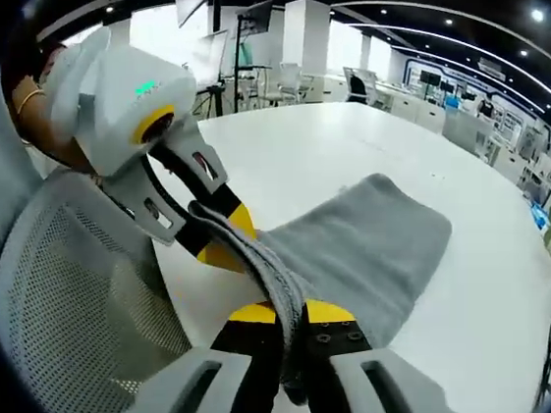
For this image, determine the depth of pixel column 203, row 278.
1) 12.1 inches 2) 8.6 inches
2
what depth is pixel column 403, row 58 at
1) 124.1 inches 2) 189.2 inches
2
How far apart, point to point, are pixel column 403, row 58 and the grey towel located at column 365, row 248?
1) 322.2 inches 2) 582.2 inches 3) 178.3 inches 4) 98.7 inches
1
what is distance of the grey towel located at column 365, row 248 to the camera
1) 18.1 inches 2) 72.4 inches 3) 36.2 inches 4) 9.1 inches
4
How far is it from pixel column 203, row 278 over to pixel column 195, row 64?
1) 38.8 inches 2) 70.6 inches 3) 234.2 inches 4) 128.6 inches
1
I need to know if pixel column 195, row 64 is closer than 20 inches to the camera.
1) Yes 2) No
2
